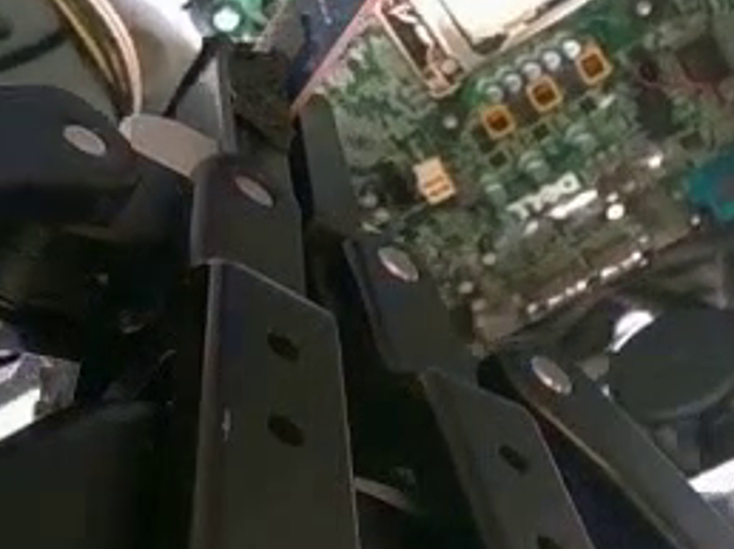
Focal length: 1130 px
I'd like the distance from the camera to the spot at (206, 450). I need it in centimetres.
approximately 7.7 centimetres

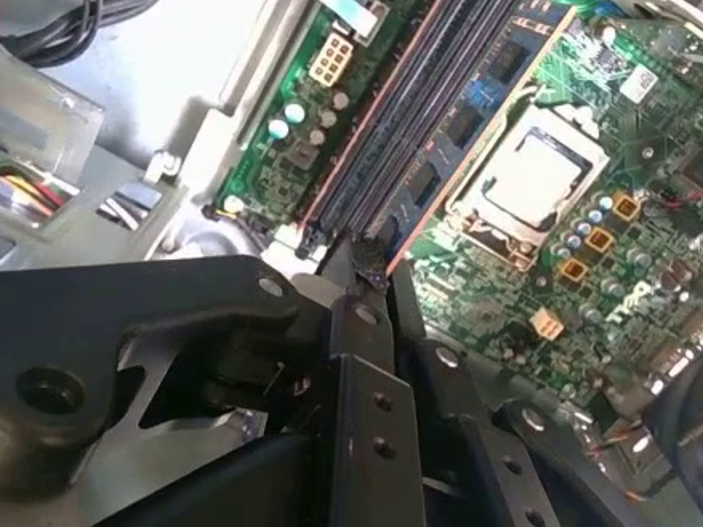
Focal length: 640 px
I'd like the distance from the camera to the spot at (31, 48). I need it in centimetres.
approximately 25.5 centimetres

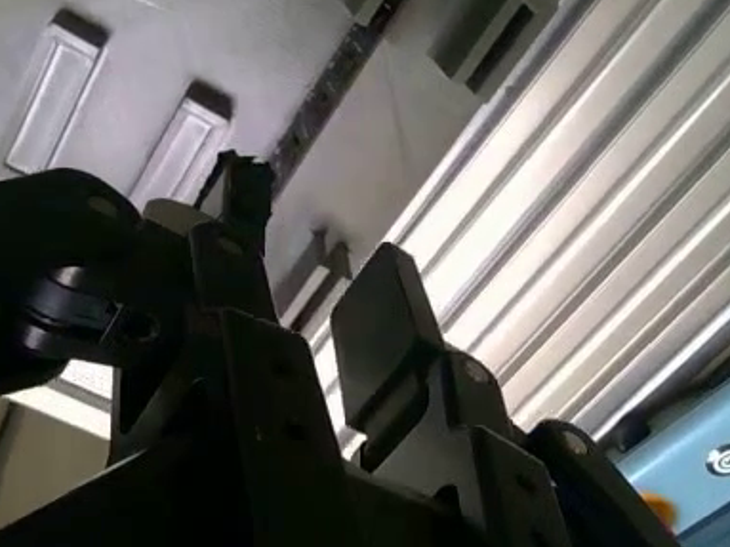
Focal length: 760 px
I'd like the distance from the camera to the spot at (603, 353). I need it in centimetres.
approximately 33.6 centimetres

